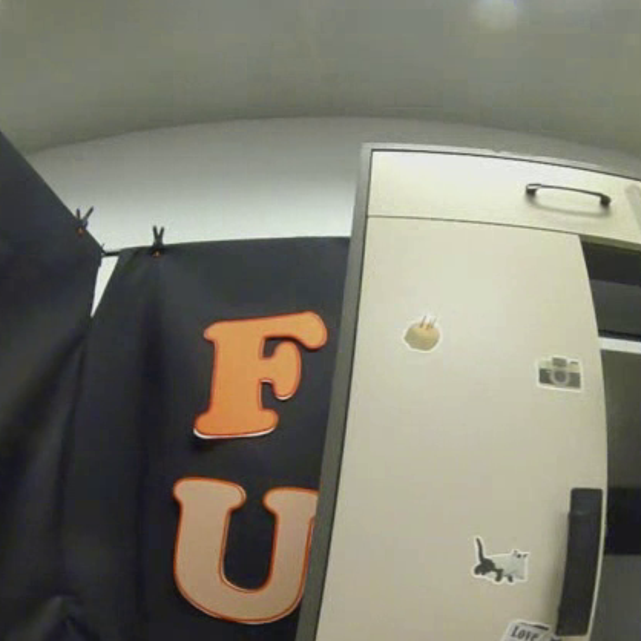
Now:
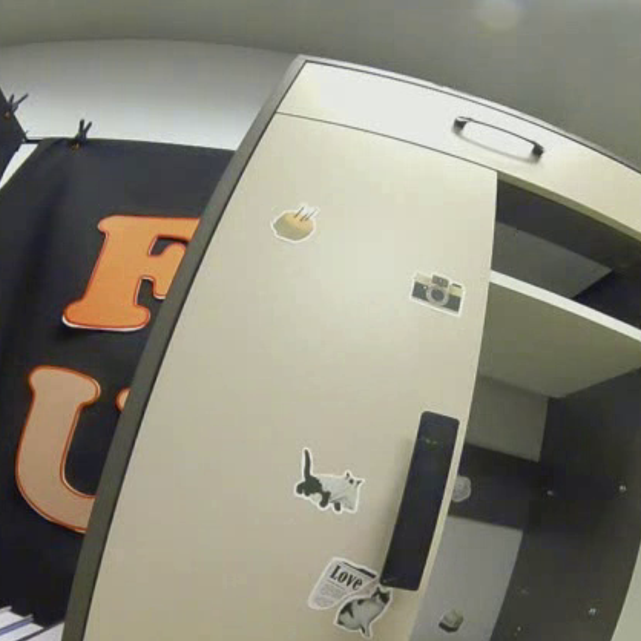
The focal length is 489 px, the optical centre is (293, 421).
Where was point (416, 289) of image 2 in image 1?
[541, 374]
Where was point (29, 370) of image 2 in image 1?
[172, 484]
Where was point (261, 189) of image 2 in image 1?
[382, 302]
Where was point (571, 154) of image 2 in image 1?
[632, 195]
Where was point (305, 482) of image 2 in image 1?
[481, 564]
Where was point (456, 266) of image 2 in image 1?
[569, 342]
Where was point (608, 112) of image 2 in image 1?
[628, 113]
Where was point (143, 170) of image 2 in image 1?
[230, 271]
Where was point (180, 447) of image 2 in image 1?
[370, 550]
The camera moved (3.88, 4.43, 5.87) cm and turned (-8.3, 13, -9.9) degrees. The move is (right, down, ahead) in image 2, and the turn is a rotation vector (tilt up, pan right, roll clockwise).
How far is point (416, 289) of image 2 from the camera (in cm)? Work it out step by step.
Match in image 1: (541, 374)
Lens distortion: too large to triangulate
Estimated depth ~ 39.0 cm
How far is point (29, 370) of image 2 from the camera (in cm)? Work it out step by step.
Match in image 1: (172, 484)
Lens distortion: too large to triangulate
Estimated depth ~ 85.5 cm
